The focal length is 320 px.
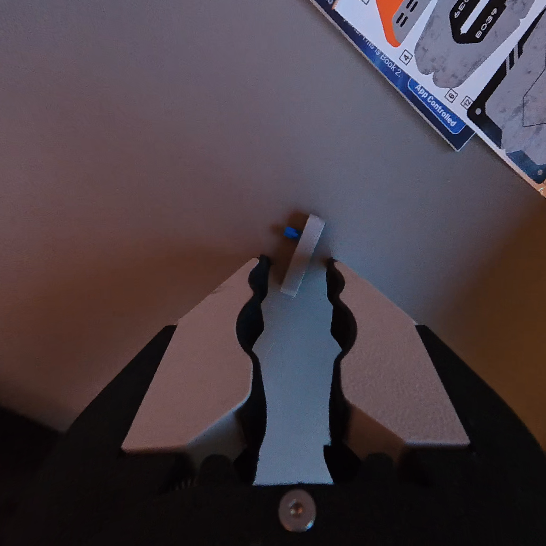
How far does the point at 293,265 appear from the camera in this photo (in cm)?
15.0

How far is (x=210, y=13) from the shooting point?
14.2 centimetres

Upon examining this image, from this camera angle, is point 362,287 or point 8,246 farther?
point 8,246

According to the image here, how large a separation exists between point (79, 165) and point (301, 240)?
0.105 metres

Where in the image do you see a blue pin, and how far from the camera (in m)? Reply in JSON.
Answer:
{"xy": [291, 233], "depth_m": 0.149}

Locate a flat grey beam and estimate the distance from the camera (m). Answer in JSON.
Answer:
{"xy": [303, 254], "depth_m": 0.149}

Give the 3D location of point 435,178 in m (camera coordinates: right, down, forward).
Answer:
(0.077, -0.044, 0.145)

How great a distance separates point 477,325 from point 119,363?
0.186 m

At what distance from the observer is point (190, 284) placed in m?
0.161

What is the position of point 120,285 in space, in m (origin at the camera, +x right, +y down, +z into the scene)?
(-0.073, 0.007, 0.163)

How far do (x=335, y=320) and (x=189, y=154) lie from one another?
101mm

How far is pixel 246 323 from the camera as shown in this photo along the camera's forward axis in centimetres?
10.0

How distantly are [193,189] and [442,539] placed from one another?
148 mm

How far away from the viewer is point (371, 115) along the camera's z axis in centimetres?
14.4

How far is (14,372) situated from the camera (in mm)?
173

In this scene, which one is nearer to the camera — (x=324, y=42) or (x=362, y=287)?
(x=362, y=287)

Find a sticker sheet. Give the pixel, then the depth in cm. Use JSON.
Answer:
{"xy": [498, 12], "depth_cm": 13.2}

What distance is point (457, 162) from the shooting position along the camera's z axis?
0.144 meters

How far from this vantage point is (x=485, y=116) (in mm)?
139
